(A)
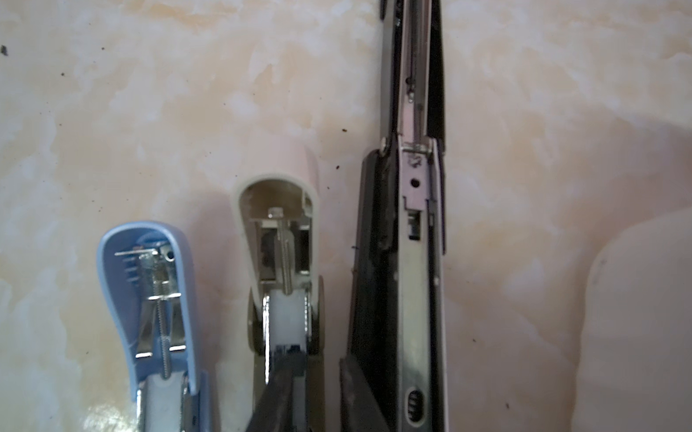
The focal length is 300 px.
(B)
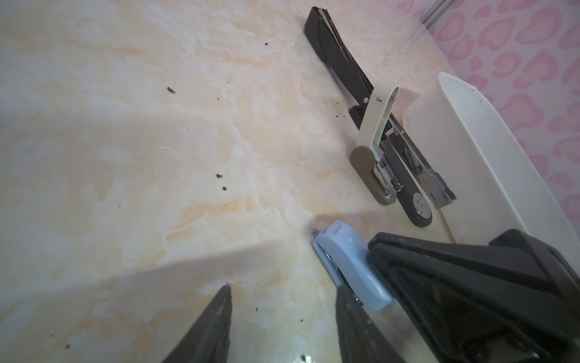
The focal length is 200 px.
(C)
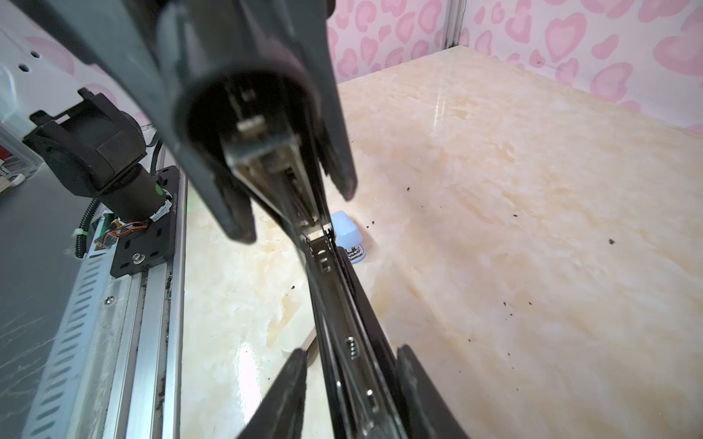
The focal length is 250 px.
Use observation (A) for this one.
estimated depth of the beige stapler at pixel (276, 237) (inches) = 3.3
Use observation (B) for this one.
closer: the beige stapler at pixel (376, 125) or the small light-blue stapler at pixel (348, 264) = small light-blue stapler
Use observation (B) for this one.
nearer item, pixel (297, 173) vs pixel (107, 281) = pixel (107, 281)
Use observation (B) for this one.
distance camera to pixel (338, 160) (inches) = 8.3
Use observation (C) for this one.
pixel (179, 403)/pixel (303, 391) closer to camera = pixel (303, 391)
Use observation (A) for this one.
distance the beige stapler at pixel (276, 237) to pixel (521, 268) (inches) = 4.6
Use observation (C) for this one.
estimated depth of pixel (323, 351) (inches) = 3.5
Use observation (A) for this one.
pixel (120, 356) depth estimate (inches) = 4.5
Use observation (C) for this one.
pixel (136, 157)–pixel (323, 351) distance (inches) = 13.8
